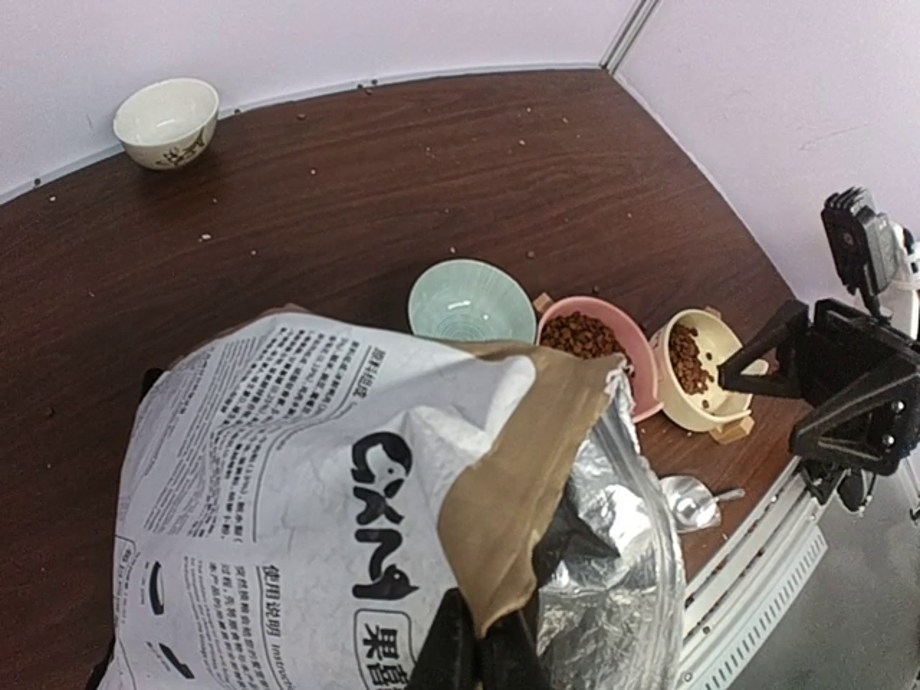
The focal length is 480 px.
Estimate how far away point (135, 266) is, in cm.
38.2
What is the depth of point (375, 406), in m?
0.15
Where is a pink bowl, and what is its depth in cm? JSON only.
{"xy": [630, 337], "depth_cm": 45.5}
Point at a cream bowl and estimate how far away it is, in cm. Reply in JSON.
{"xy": [164, 125], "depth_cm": 42.0}
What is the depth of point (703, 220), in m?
0.66
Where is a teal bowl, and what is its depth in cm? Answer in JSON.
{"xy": [465, 301], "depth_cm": 42.7}
